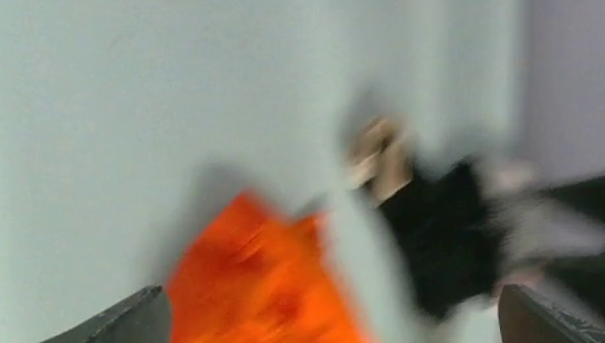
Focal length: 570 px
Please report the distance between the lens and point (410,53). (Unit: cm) The camera is separated from point (410,53) by 60.4 centimeters.
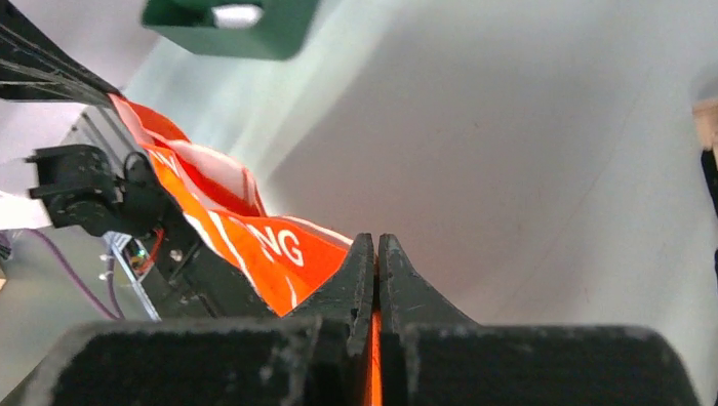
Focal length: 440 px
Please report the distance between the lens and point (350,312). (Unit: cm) The camera is separated from point (350,312) by 8.2 centimeters.
